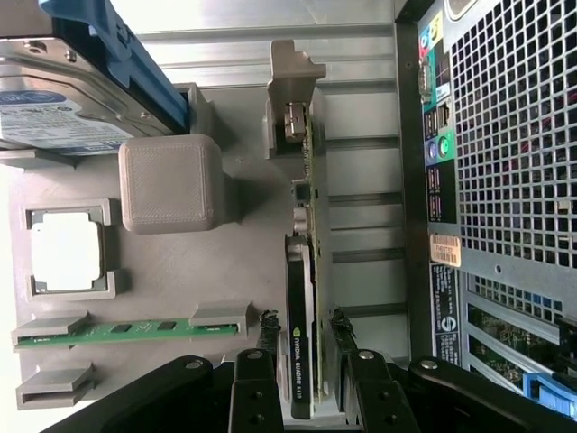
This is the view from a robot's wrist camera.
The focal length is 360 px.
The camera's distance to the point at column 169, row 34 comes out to 9.7 inches.
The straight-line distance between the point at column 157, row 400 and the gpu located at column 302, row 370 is 4.1 inches.
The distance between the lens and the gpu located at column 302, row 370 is 6.8 inches.
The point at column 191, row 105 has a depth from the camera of 8.0 inches.
